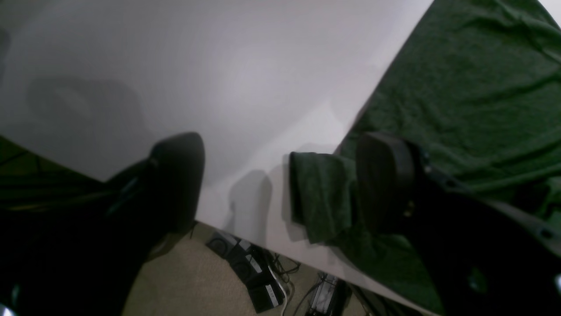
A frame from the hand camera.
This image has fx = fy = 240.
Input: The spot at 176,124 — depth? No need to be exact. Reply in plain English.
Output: It's 210 mm away.
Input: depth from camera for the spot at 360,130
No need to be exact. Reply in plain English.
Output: Its depth is about 216 mm.
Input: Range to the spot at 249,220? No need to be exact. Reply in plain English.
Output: The spot at 249,220 sits about 206 mm away.
